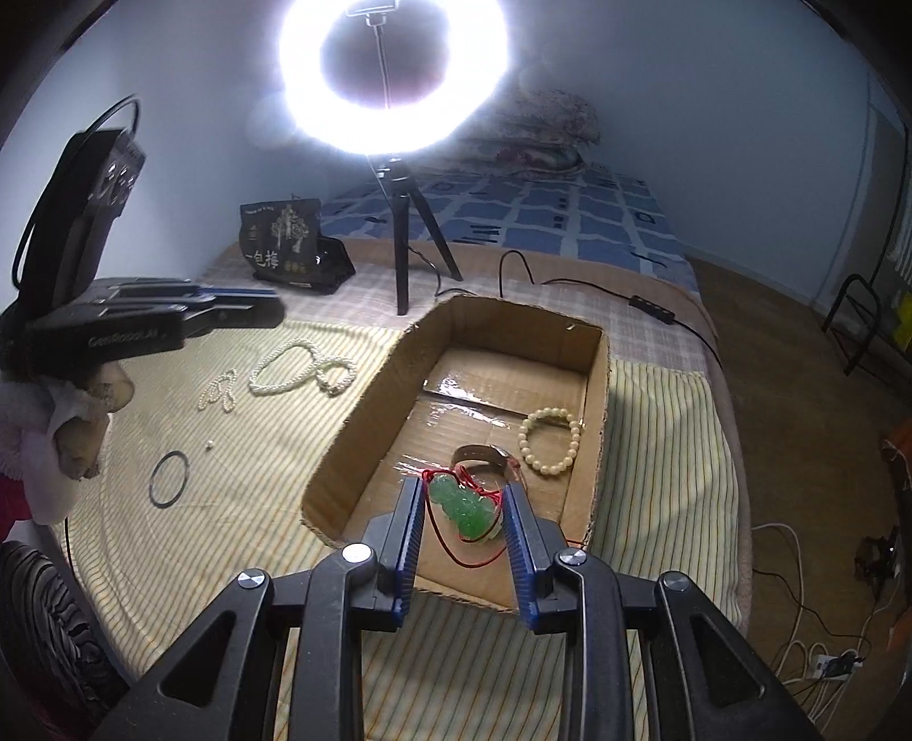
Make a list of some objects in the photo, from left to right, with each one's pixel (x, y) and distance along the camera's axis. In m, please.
1. white pearl necklace: [221, 388], 0.371 m
2. black snack bag: [282, 241], 0.468 m
3. white pearl necklace: [320, 363], 0.379 m
4. black tripod: [398, 183], 0.377 m
5. cardboard box: [471, 370], 0.358 m
6. brown leather bracelet: [507, 465], 0.270 m
7. white pearl necklace: [526, 426], 0.305 m

